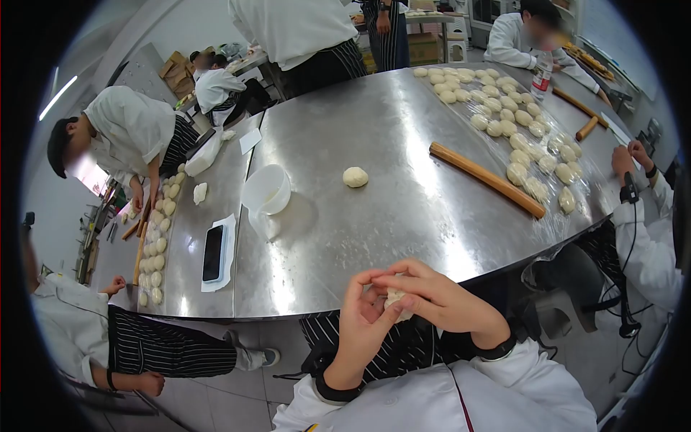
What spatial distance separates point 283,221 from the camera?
0.48 metres

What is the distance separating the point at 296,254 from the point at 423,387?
1.091 ft

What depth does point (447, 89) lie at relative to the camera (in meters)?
0.55

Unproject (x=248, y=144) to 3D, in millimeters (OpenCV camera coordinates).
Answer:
(-368, -260, 672)

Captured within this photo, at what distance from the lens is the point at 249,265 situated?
44.5cm

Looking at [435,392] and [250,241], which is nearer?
[435,392]

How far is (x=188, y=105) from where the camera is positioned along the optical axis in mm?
1719

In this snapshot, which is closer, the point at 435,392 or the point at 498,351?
the point at 435,392

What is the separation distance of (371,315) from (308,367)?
135mm

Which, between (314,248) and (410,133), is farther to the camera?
(410,133)

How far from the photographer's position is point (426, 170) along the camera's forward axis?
17.89 inches

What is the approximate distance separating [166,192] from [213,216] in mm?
399

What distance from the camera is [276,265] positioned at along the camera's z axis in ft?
1.41

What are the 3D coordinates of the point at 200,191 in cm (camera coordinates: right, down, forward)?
(-49.9, -8.9, 58.1)

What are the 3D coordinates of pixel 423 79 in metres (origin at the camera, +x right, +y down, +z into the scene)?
(0.238, -0.482, 0.622)

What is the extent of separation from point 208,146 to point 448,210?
821 mm

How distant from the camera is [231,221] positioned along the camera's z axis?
50.0cm

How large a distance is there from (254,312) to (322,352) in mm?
201

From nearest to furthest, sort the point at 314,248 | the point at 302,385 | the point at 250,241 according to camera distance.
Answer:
the point at 302,385 < the point at 314,248 < the point at 250,241

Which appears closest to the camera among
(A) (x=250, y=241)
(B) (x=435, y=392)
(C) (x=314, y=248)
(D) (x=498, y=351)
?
(B) (x=435, y=392)

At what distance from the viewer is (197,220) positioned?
602 mm

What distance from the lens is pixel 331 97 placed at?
2.318 ft

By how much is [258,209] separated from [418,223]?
0.32 m
